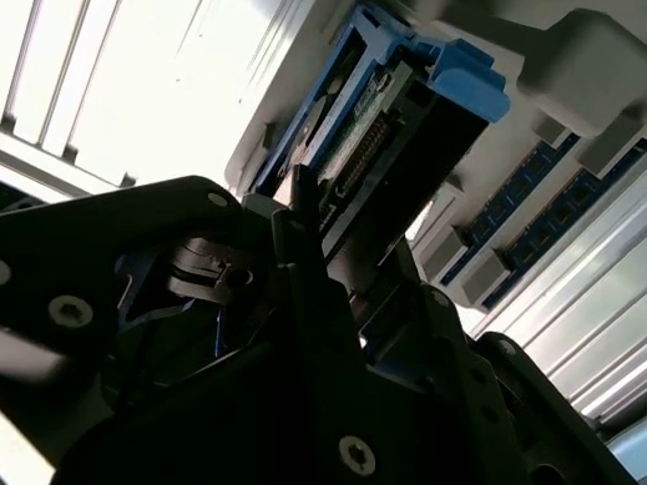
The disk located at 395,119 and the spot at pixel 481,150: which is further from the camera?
spot at pixel 481,150
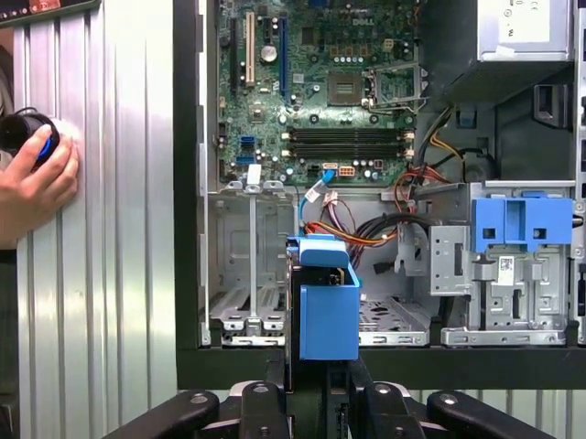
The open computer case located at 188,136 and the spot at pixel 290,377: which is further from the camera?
open computer case located at 188,136
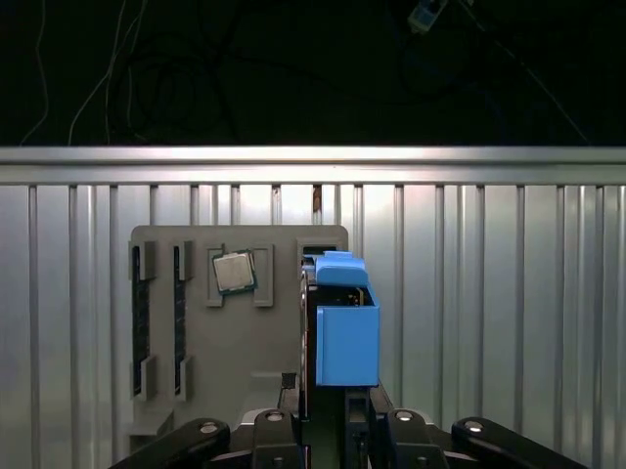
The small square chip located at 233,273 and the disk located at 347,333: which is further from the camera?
small square chip
